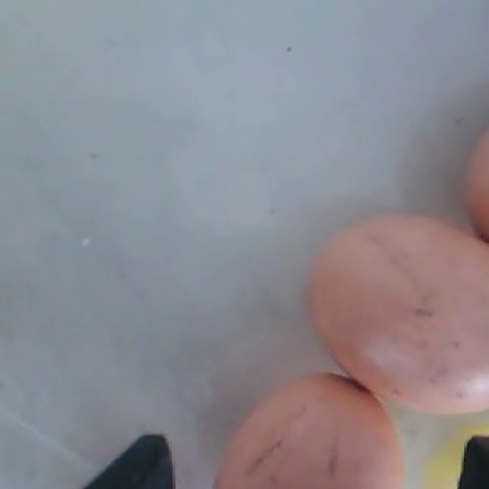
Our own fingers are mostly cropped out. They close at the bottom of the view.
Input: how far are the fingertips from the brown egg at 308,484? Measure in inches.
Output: Roughly 0.8 in.
